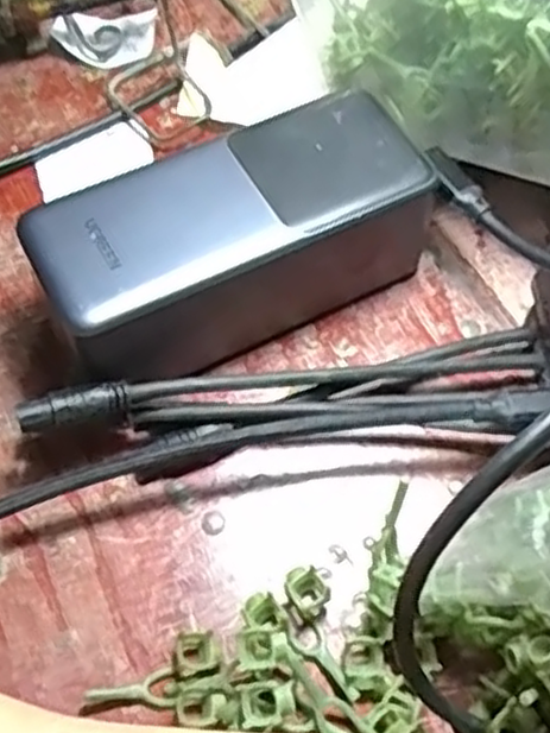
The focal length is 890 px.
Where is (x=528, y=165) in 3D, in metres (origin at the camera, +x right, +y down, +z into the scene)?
(0.083, -0.066, 0.291)

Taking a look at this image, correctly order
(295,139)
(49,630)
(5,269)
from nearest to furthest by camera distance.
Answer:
(49,630) → (295,139) → (5,269)

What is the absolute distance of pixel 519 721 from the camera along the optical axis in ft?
0.750

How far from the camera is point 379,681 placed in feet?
0.810

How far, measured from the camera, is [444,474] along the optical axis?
0.288 m

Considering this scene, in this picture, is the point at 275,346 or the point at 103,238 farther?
the point at 275,346

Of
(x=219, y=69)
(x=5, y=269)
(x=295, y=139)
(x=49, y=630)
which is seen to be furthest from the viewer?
(x=219, y=69)

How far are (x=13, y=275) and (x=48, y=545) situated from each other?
0.347ft

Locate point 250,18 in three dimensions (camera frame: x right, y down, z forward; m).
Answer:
(-0.011, -0.158, 0.394)

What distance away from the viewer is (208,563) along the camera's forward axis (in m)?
0.269

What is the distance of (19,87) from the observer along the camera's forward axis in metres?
0.368

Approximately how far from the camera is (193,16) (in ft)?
1.318

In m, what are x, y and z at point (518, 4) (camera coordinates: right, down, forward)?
(0.074, -0.110, 0.266)

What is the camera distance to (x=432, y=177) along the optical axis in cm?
28.6

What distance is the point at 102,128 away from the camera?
360 mm

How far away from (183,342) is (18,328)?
0.062 m

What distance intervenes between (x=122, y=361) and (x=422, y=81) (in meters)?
0.145

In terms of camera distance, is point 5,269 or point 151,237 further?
point 5,269

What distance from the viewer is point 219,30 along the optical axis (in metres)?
0.397

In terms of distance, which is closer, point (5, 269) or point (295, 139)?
point (295, 139)

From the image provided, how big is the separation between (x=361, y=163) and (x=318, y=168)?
0.014m

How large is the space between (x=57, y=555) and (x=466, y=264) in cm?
17.7

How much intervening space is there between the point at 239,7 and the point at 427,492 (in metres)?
0.241
